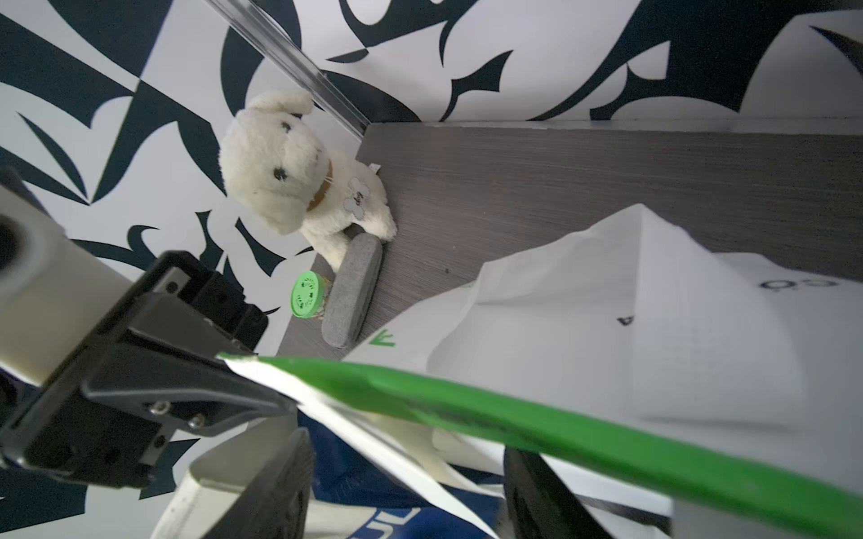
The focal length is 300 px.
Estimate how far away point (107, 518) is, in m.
0.487
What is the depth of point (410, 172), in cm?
46.5
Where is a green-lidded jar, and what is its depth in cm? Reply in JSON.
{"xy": [307, 293], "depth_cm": 45.4}
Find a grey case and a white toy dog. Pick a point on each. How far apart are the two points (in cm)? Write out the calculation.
Grey case: pixel (350, 289), depth ≈ 41.9 cm
White toy dog: pixel (288, 172), depth ≈ 32.8 cm
Offset in the image plane ≈ 13.2 cm
Depth offset = 41.9 − 32.8 = 9.1 cm
Distance = √(offset in the image plane² + depth offset²) = √(13.2² + 9.1²) = 16.0 cm
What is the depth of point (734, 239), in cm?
23.6
